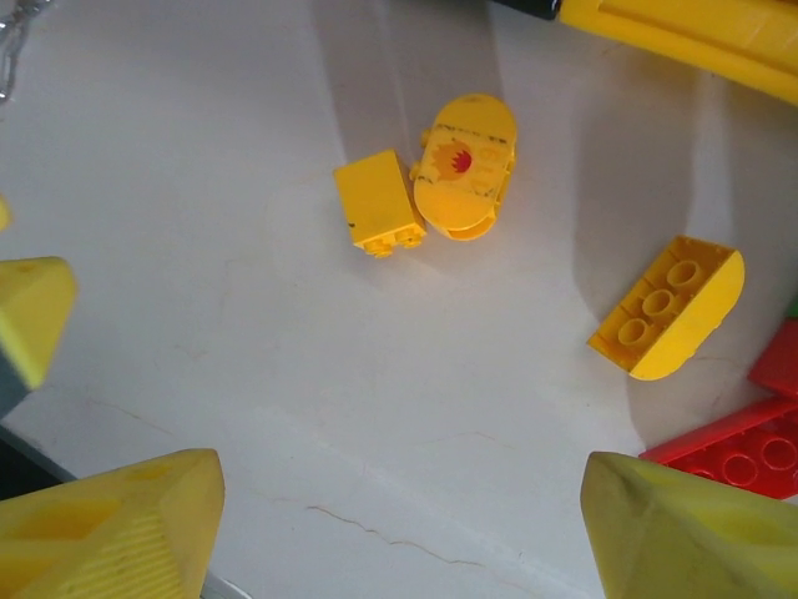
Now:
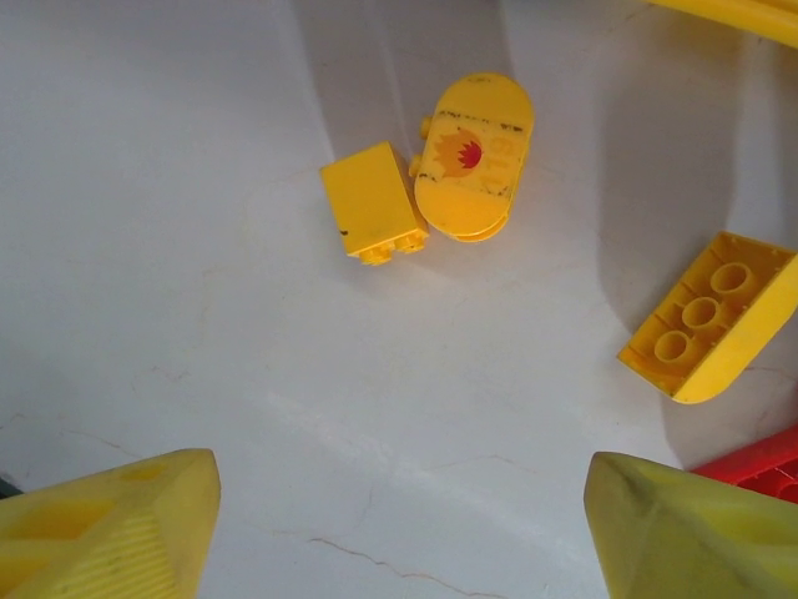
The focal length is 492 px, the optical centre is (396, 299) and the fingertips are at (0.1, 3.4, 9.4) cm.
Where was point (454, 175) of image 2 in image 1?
[448, 178]
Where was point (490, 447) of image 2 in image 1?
[474, 424]
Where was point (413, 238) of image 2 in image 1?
[411, 233]
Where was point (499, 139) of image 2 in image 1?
[487, 149]
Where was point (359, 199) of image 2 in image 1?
[366, 196]
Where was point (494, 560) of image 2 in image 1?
[475, 530]
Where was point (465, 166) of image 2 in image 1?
[457, 171]
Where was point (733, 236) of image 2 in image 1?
[687, 238]
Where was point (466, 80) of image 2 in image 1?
[461, 99]
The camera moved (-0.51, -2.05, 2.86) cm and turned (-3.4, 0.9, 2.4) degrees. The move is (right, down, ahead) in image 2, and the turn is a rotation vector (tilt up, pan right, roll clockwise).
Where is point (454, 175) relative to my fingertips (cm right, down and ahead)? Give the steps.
Same point in image 1: (448, 178)
Lens distortion: small
Corrected for the turn = (448, 178) rotated by (3.4, -0.9, -2.4) degrees = (435, 145)
Parallax in y = 145 − 175 = -30 px
Pixels from centre = 145 − 299 = -154 px
Depth = (focal length × move down − pixels from centre × move ahead) / parallax = (492 × (-2.05) − (-154) × 2.86) / (-30) = (-1008.6 − (-440.44)) / (-30) = -568.16 / (-30) = 18.9 cm
Right of the camera = (x − centre x) × depth / focal length = (454 − 396) × 18.9 / 492 = 2.2 cm
Down from the camera = (y − centre y) × depth / focal length = (175 − 299) × 18.9 / 492 = -4.8 cm
Offset = (right, down, depth) − fingertips = (2.2, -4.8, 18.9) − (0.1, 3.4, 9.4) = (2.1, -8.2, 9.5) cm
Would the fingertips close on that exact spot? no
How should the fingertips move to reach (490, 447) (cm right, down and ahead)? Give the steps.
Same point in image 1: (474, 424)
Lens distortion: small
Corrected for the turn = (474, 424) rotated by (3.4, -0.9, -2.4) degrees = (470, 390)
Parallax in y = 390 − 447 = -57 px
Pixels from centre = 390 − 299 = 91 px
Depth = (focal length × move down − pixels from centre × move ahead) / parallax = (492 × (-2.05) − 91 × 2.86) / (-57) = (-1008.6 − 260.26) / (-57) = -1268.86 / (-57) = 22.3 cm
Right of the camera = (x − centre x) × depth / focal length = (490 − 396) × 22.3 / 492 = 4.3 cm
Down from the camera = (y − centre y) × depth / focal length = (447 − 299) × 22.3 / 492 = 6.7 cm
Offset = (right, down, depth) − fingertips = (4.3, 6.7, 22.3) − (0.1, 3.4, 9.4) = (4.2, 3.3, 12.9) cm
Would the fingertips close on that exact spot? no
